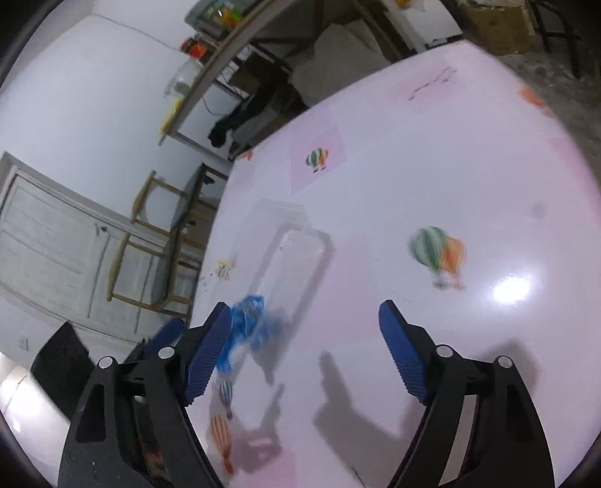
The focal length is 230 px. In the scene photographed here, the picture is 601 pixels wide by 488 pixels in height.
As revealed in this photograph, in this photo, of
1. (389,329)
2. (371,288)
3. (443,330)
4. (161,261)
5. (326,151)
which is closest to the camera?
(389,329)

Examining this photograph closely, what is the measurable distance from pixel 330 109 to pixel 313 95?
836 mm

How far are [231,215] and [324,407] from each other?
361 millimetres

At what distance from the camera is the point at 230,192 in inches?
18.71

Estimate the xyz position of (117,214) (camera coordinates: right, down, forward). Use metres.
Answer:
(-1.223, -0.209, 1.127)

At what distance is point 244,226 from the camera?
358 millimetres

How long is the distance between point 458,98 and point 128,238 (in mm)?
1600

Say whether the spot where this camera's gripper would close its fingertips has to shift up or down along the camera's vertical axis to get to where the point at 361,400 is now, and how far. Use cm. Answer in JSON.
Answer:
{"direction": "down", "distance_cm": 7.2}

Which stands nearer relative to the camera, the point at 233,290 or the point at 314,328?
the point at 314,328

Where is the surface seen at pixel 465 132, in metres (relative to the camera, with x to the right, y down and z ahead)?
(0.139, -0.100, 0.148)

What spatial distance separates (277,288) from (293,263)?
32 millimetres

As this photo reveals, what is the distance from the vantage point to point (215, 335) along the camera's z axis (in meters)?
0.084

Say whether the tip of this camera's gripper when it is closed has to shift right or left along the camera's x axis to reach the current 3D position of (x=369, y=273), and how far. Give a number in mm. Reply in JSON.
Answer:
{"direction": "right", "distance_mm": 48}

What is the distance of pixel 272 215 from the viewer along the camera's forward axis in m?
0.311

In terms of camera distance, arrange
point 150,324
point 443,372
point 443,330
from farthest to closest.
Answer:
point 150,324 > point 443,330 > point 443,372

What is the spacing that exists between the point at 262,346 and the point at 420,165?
23.4 centimetres

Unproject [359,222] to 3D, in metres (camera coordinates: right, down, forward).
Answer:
(0.048, -0.022, 0.201)

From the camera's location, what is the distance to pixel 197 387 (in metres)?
0.063

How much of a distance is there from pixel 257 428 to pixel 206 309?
217mm

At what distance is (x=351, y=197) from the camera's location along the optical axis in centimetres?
21.9

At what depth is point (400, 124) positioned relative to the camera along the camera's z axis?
205 millimetres

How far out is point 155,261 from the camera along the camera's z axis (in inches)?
57.52

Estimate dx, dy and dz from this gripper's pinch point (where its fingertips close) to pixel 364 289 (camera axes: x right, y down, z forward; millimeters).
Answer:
(44, -4, 43)

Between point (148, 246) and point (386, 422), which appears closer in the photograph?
point (386, 422)

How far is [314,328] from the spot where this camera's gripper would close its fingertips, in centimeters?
6.9

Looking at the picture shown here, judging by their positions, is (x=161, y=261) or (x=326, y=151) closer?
(x=326, y=151)

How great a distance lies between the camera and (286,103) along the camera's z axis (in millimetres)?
954
